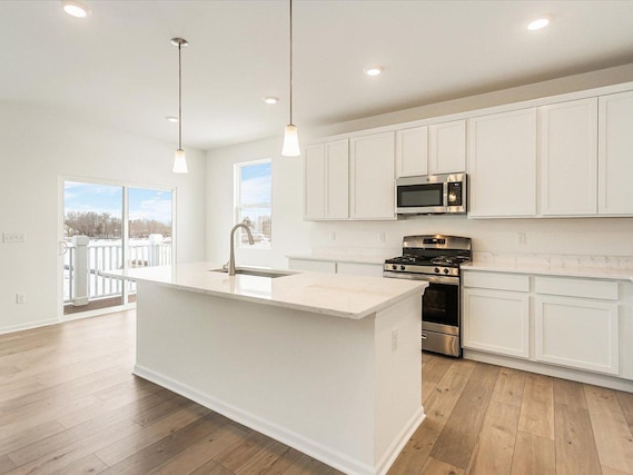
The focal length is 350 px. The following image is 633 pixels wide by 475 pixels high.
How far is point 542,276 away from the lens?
116 inches

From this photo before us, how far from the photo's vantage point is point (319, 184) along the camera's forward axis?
4.50 metres

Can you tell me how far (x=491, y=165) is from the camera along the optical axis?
337 centimetres

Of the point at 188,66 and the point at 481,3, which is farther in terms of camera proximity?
the point at 188,66

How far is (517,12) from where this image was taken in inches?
90.2

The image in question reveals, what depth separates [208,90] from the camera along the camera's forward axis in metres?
3.56

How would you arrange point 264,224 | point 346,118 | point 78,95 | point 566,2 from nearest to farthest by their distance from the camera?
point 566,2
point 78,95
point 346,118
point 264,224

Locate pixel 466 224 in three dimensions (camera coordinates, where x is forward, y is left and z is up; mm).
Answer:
(3772, -1621, 145)

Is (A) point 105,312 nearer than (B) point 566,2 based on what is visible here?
No

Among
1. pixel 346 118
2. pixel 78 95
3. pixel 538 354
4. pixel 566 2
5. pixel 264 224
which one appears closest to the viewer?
pixel 566 2

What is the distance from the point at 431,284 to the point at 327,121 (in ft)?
8.37

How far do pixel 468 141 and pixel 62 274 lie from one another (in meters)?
5.15

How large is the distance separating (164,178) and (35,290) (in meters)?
2.37

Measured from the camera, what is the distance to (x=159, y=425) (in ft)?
7.25

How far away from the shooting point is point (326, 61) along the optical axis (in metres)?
2.95

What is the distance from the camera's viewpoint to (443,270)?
3.37 meters

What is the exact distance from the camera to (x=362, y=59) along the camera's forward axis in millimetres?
2911

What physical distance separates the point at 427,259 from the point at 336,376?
2.19 meters

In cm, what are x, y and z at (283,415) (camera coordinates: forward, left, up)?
(206, 20, -106)

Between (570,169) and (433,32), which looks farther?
(570,169)

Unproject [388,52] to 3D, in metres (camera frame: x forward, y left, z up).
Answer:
(2.80, -0.58, 1.49)

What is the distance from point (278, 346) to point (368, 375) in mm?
596

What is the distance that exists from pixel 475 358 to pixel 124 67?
13.8 ft
